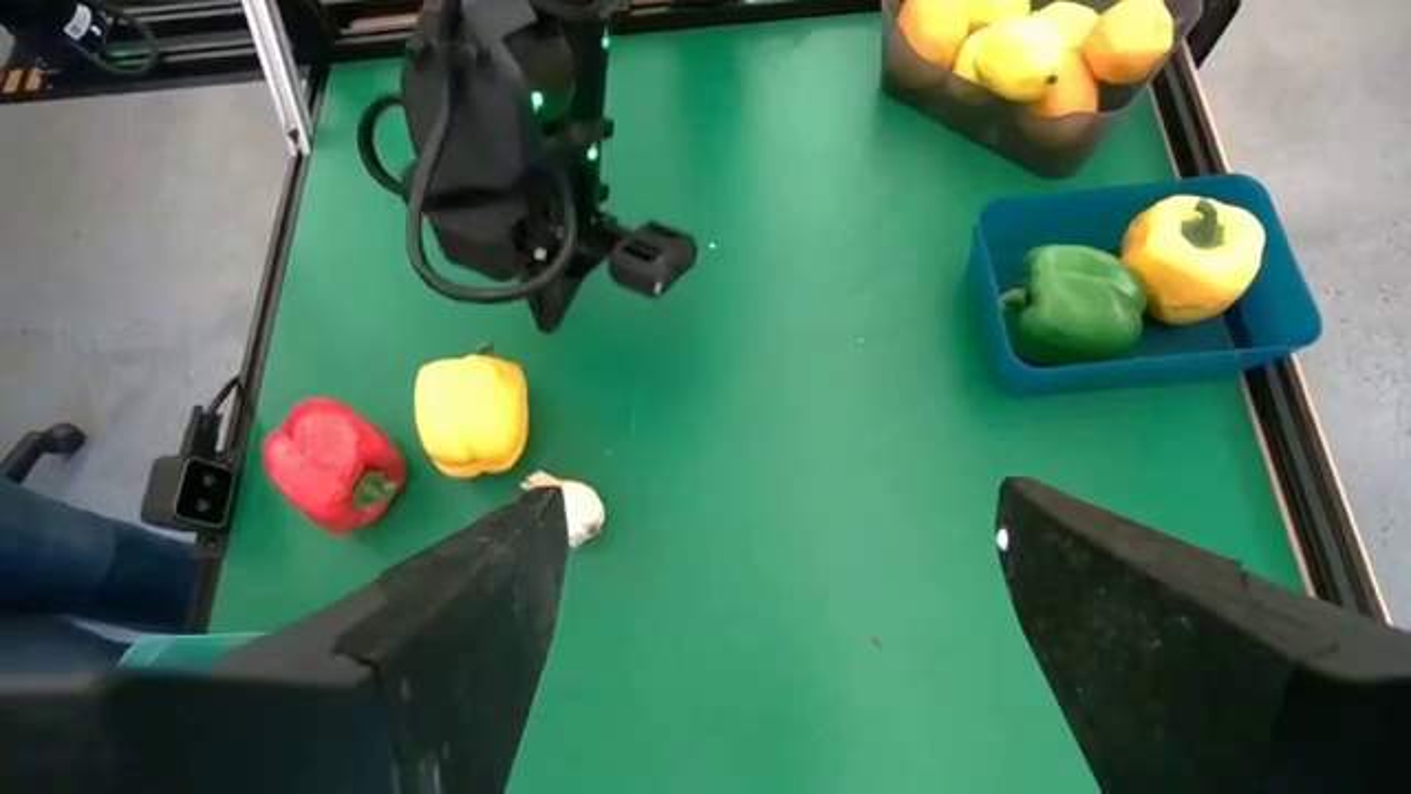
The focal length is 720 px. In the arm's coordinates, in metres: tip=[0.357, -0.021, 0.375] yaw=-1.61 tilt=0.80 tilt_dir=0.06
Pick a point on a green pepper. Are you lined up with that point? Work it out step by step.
Green pepper: pixel (1074, 307)
Spot straight below the gripper: (784, 673)
Offset right in the image: about 0.188 m
Offset up in the image: about 0.204 m
Image right, in the arm's axes = (cos(yaw), sin(yaw)) = (cos(-1.61), sin(-1.61)) = (-0.039, -0.999)
Image up, in the arm's axes = (-sin(yaw), cos(yaw)) = (0.999, -0.039)
Move = offset right * image right + offset up * image up = 0.188 * (-0.039, -0.999) + 0.204 * (0.999, -0.039) = (0.196, -0.196) m
Goal = tip + move = (0.357, -0.021) + (0.196, -0.196) = (0.553, -0.217) m
Distance to move = sqrt(0.196^2 + (-0.196)^2) = 0.277 m
Lined up (within 0.02 m)? 0.277 >= 0.02, so no
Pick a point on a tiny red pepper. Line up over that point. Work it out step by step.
Tiny red pepper: pixel (336, 464)
Spot straight below the gripper: (784, 673)
Offset right in the image: about -0.277 m
Offset up in the image: about 0.121 m
Image right, in the arm's axes = (cos(yaw), sin(yaw)) = (cos(-1.61), sin(-1.61)) = (-0.039, -0.999)
Image up, in the arm's axes = (-sin(yaw), cos(yaw)) = (0.999, -0.039)
Move = offset right * image right + offset up * image up = -0.277 * (-0.039, -0.999) + 0.121 * (0.999, -0.039) = (0.132, 0.272) m
Goal = tip + move = (0.357, -0.021) + (0.132, 0.272) = (0.489, 0.251) m
Distance to move = sqrt(0.132^2 + 0.272^2) = 0.302 m
Lined up before the move (within 0.02 m)? 0.302 >= 0.02, so no
